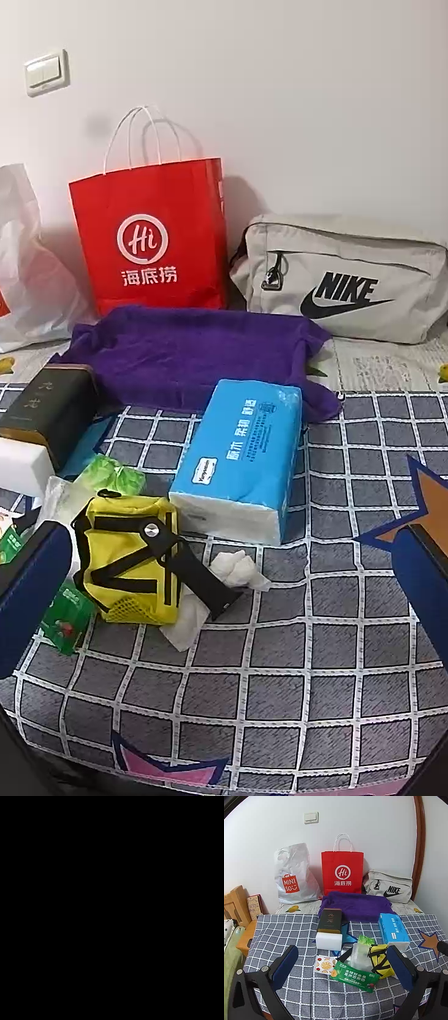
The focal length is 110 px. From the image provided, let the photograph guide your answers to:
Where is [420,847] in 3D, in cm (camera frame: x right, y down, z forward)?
(64.3, -50.1, 52.1)

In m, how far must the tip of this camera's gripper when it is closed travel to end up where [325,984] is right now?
0.182

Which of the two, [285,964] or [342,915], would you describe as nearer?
[285,964]

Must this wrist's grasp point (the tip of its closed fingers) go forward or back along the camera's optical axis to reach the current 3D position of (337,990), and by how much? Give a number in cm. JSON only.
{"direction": "forward", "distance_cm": 8.4}

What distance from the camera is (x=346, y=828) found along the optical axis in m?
0.531

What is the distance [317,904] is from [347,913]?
0.679ft

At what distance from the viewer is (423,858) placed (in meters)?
0.551

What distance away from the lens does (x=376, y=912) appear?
50.4cm

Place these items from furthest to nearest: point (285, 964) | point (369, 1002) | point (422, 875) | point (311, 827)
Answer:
point (422, 875) > point (311, 827) > point (369, 1002) > point (285, 964)

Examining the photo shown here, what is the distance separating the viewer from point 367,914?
1.406ft

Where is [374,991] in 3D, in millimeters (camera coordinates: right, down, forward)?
(98, 220, 200)

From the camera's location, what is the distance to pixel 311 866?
65.2cm

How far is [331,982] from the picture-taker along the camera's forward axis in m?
0.231

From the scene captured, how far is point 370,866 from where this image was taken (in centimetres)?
66.7

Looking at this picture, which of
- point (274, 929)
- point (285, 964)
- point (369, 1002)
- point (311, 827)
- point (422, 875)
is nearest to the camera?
point (285, 964)

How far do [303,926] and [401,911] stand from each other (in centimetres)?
52.2

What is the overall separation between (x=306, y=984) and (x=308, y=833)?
75.1 cm

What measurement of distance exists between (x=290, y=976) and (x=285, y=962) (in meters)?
0.239

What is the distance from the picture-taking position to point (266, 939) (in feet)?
1.147

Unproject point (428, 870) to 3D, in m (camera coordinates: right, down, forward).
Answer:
(0.682, -0.300, 0.526)

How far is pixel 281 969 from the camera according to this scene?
6.7cm

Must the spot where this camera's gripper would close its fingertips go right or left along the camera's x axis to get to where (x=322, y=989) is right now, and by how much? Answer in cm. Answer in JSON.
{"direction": "left", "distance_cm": 4.7}

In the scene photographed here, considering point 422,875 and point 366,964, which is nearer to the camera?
point 366,964

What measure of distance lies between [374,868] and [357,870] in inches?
8.13

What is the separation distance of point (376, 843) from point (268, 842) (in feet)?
2.444

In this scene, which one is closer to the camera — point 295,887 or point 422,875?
point 295,887

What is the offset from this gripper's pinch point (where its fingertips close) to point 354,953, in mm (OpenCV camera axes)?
(42, 82, 140)
